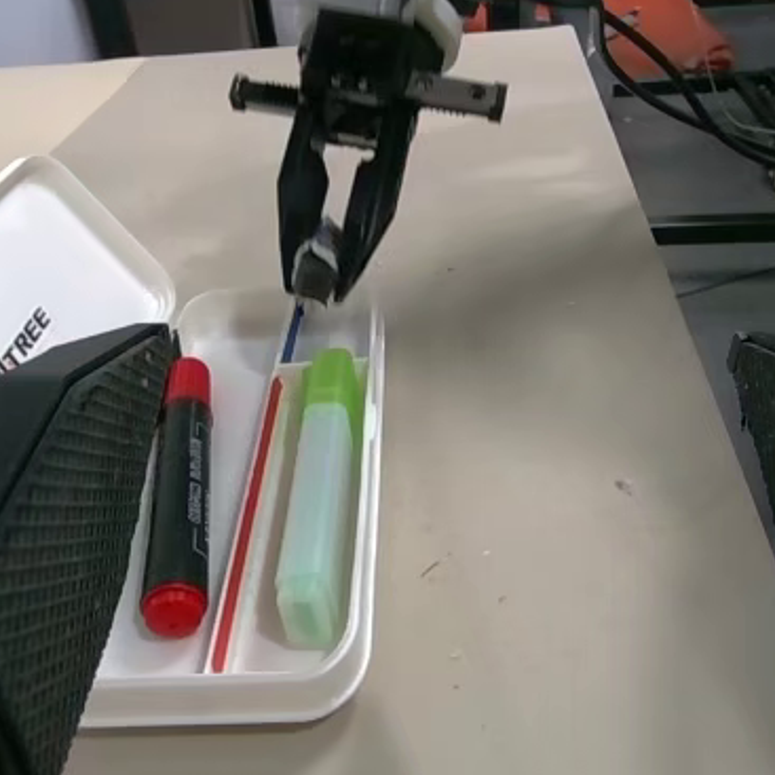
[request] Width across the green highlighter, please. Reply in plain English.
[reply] Looks like 2.0 cm.
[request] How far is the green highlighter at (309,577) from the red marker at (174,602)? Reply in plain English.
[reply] ~3.8 cm
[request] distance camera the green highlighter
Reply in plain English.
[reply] Close to 23.5 cm.
